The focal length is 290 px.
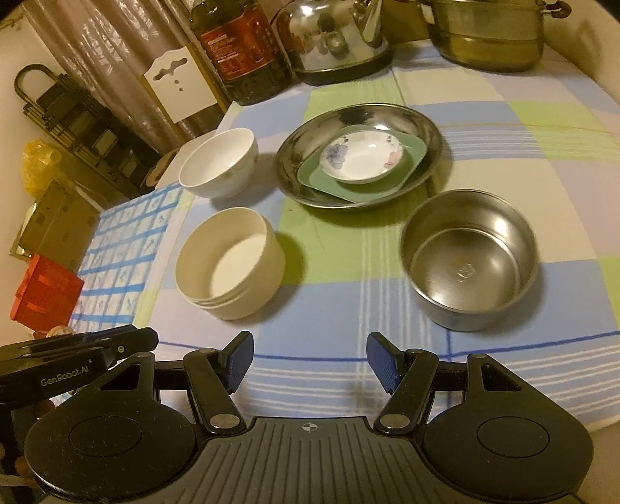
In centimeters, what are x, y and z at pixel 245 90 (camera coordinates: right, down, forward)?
(-14.3, -39.7, 54.9)

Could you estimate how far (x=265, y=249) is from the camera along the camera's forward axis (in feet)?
0.864

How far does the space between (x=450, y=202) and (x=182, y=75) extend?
4.944 feet

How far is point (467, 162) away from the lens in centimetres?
29.3

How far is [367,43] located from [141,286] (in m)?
0.930

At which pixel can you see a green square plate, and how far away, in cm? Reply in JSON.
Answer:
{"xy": [395, 178], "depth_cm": 32.0}

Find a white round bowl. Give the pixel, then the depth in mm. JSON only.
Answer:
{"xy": [219, 163], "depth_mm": 417}

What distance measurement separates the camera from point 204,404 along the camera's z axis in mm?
63

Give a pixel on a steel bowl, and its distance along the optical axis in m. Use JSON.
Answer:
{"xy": [469, 258], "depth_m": 0.235}

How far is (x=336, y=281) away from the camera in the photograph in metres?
0.281

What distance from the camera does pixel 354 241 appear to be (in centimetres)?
29.8

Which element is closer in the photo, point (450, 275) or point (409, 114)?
point (450, 275)

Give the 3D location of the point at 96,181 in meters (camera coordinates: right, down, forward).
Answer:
(-1.471, -0.600, 1.540)

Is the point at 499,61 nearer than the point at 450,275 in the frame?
No

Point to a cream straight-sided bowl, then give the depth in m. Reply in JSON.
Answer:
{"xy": [229, 263], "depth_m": 0.338}

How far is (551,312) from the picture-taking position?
0.181 meters

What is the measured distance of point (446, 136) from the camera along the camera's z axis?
1.069 ft

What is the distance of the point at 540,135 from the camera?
0.880 ft

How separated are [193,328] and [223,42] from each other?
1.777 feet

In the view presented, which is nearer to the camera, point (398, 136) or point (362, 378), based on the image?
point (362, 378)

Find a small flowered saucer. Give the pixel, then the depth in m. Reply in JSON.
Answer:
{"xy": [362, 155], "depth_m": 0.356}

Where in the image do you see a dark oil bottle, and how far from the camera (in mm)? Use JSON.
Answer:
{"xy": [240, 50], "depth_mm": 460}
